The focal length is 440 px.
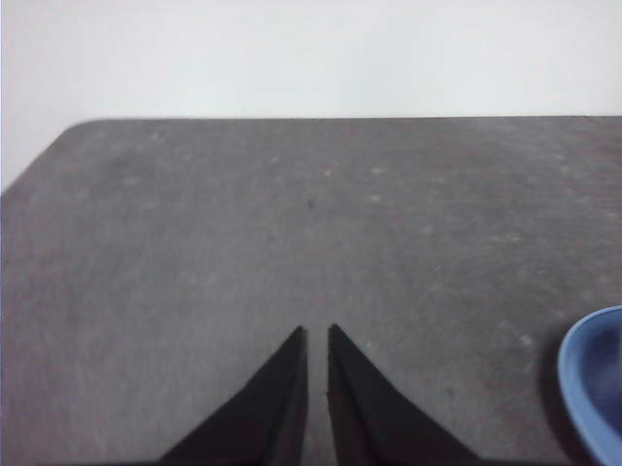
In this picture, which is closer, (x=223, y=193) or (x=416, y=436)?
(x=416, y=436)

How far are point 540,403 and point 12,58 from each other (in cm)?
76.1

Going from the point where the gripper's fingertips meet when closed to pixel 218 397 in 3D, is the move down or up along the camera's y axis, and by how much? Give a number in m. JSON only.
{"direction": "down", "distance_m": 0.078}

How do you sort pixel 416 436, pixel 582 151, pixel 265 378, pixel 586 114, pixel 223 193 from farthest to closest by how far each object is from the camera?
1. pixel 586 114
2. pixel 582 151
3. pixel 223 193
4. pixel 265 378
5. pixel 416 436

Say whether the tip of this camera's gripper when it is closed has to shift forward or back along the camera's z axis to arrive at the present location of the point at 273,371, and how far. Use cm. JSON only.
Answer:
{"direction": "back", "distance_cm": 2.9}

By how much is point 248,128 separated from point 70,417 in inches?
19.62

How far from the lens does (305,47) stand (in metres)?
0.669

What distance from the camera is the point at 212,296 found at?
0.367m

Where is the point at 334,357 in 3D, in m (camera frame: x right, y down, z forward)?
(0.004, 0.029, 0.101)

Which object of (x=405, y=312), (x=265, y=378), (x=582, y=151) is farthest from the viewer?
(x=582, y=151)

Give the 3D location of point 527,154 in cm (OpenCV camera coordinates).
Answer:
(29.7, -11.2, 63.2)

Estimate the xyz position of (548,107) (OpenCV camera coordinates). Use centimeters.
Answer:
(40.0, -22.0, 77.1)

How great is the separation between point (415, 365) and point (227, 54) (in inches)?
21.38

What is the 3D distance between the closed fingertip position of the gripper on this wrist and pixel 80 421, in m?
0.226

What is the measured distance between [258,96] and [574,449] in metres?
0.613

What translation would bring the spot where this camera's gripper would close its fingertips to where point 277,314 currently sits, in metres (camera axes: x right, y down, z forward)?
(-0.034, 0.035, 0.230)

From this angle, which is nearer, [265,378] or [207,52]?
[265,378]

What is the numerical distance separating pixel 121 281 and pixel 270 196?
0.628 feet

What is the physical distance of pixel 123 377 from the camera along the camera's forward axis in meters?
0.300

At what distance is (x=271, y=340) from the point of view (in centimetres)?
33.0

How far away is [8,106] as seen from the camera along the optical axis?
2.156 ft

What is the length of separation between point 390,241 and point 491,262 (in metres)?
0.096

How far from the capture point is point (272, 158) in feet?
1.961

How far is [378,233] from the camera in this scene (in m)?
0.453

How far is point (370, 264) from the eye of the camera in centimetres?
41.0

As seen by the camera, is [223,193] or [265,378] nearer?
[265,378]

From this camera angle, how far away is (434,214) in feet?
1.605
